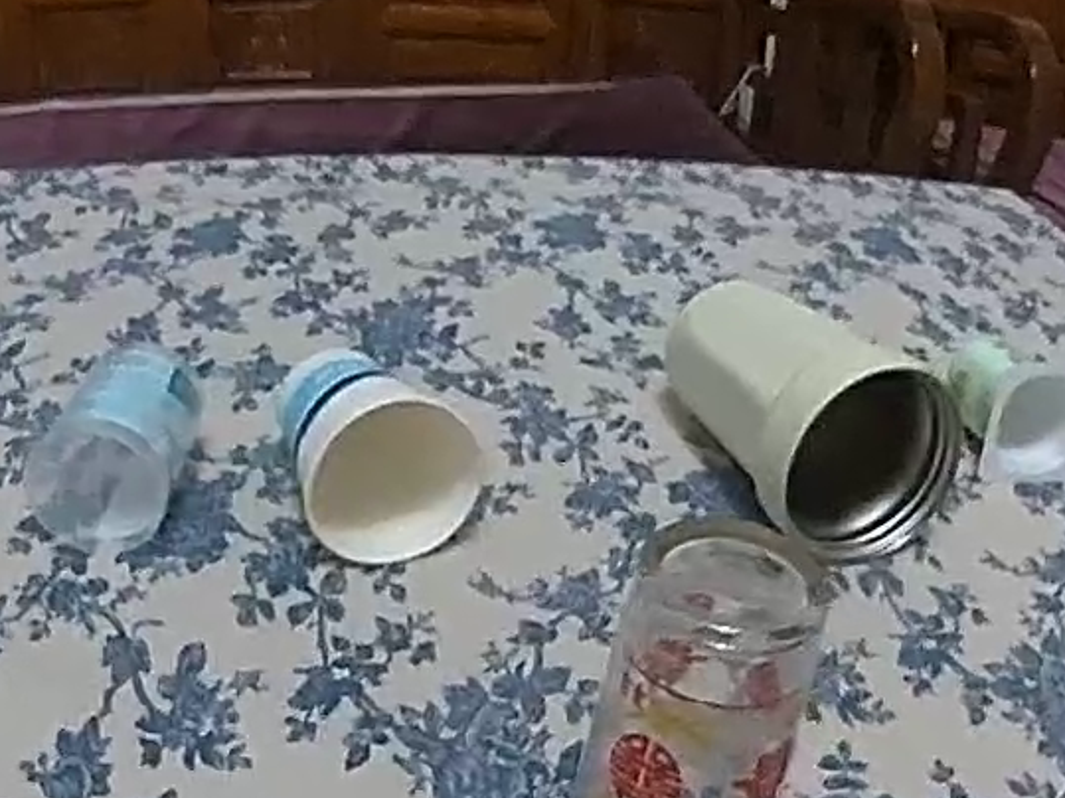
> Turning the picture 90 degrees anticlockwise into portrait, which half would hold the small plastic bottle at (111, 459), the bottom or top?
bottom
> If the small plastic bottle at (111, 459) were shoved straight toward the white paper cup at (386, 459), which way would it slide in the camera's view, left or right?
right
